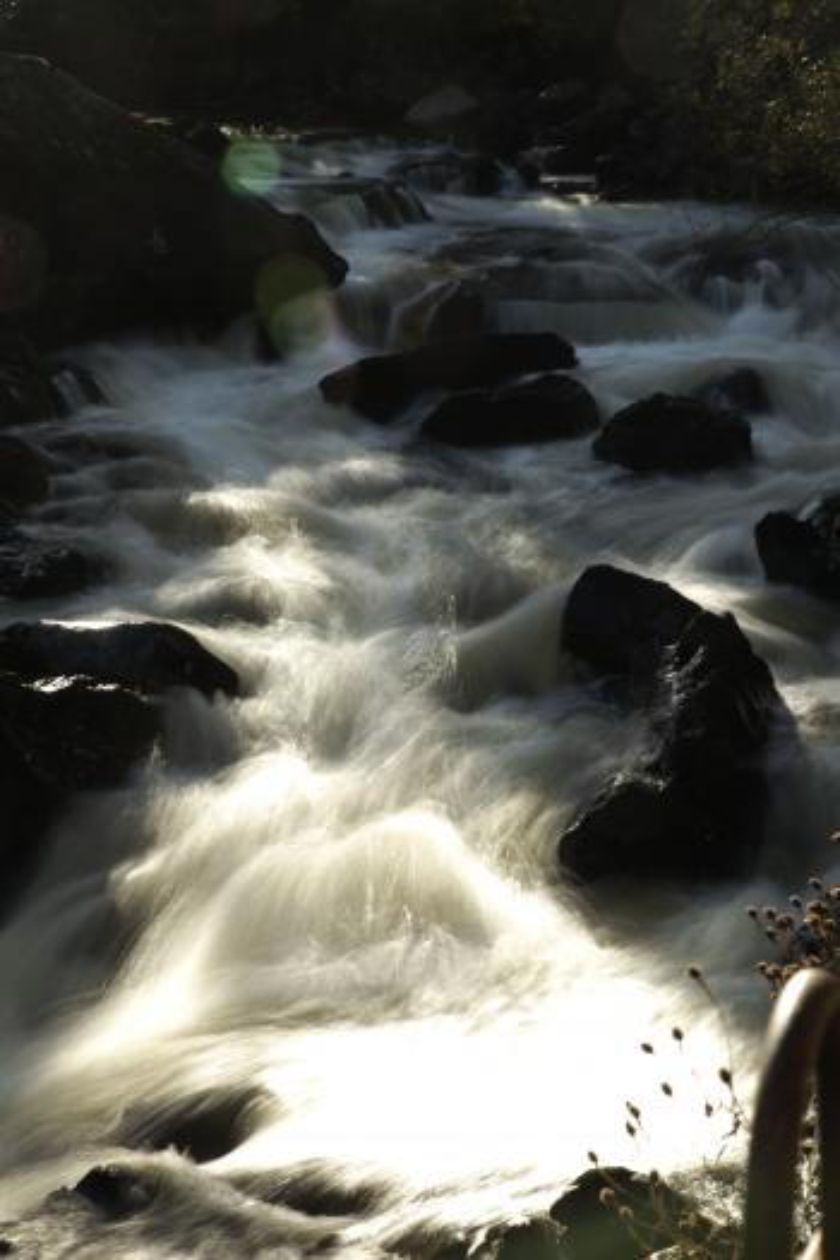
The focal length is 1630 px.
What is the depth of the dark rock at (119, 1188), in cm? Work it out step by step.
Edges: (86, 1172), (144, 1209)
Real size ≈ 18.5 cm
Size in pixels = √((144 - 86)² + (1209 - 1172)²) = 69 px
Depth = focal length × real size / size in pixels = 1630 × 18.5 / 69 = 437.0 cm
